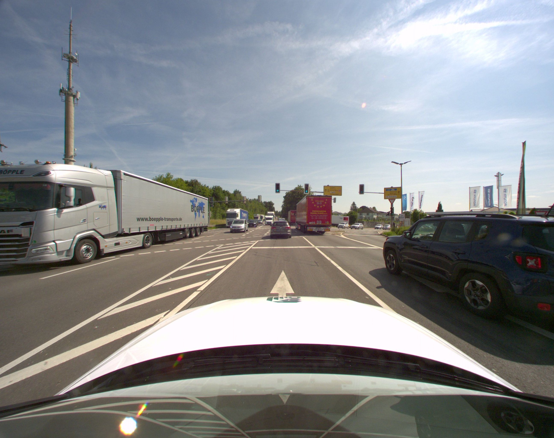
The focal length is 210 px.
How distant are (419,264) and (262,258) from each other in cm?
525

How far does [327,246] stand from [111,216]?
10.7m

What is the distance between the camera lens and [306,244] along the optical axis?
12.4 metres

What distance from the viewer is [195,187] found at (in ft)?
252

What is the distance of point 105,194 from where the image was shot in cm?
908

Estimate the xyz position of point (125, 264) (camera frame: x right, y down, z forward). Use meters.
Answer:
(-5.83, 1.71, 7.80)

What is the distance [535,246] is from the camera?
268 cm

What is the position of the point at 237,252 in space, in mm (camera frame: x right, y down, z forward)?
(-2078, 1640, 9945)

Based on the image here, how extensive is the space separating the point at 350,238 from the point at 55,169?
17281 millimetres

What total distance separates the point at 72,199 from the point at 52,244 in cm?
335

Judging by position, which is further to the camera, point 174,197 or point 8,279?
point 174,197

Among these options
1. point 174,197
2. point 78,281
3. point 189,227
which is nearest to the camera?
point 78,281

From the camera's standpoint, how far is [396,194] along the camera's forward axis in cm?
2686

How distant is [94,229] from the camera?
27.8ft

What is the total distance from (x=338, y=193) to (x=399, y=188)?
756 cm

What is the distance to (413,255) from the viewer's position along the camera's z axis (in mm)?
4902

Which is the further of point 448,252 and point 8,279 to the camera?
point 8,279

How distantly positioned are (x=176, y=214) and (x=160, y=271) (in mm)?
10326

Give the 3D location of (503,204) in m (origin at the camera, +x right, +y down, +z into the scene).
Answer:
(36.46, -2.15, 33.99)

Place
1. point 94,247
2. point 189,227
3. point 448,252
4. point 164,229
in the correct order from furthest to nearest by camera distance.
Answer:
1. point 189,227
2. point 164,229
3. point 94,247
4. point 448,252

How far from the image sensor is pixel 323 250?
9.96 metres

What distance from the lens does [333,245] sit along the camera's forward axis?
39.8 ft

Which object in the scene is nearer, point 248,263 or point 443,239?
point 443,239
